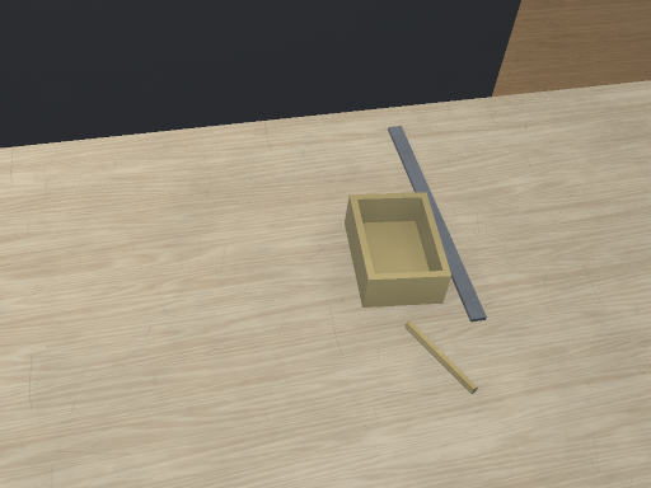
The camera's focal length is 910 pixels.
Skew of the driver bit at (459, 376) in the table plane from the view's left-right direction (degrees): 51
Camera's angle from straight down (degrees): 42
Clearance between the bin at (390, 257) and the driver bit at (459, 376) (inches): 0.8
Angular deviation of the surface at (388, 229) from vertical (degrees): 90
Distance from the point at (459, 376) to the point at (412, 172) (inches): 8.9
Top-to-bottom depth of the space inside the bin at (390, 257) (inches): 1.2
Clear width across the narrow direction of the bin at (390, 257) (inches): 2.2
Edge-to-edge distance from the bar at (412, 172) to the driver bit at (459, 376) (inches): 1.7
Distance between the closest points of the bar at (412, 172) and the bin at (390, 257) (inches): 0.3
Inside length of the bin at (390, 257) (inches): 3.2
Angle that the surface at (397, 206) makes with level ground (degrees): 90
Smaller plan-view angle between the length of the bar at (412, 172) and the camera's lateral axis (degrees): 76
